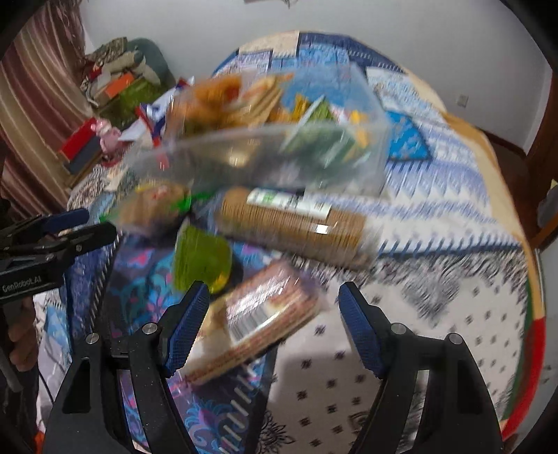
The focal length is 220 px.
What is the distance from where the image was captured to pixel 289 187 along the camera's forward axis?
198mm

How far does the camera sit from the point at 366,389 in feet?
0.334

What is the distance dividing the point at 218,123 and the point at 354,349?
201 millimetres

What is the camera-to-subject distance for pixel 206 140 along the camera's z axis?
0.154 meters

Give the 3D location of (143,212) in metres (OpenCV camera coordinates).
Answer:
(-0.114, -0.017, 0.164)

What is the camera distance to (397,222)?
0.159 metres

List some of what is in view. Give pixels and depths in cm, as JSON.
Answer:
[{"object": "flat wafer pack", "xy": [257, 325], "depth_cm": 11.6}, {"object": "long cracker roll", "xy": [293, 227], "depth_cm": 14.2}]

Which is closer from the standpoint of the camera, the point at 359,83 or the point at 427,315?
the point at 427,315

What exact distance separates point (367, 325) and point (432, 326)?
79mm

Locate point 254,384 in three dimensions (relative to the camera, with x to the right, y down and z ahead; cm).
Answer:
(-1.2, 10.0, 11.5)

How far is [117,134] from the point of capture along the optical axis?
2.616 feet

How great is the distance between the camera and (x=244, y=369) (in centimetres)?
12.2

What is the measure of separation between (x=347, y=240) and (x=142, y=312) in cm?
17.7

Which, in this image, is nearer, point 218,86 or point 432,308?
point 432,308

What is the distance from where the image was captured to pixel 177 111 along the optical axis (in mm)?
143

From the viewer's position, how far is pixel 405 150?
19.3 cm

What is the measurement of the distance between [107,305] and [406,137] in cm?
38.4
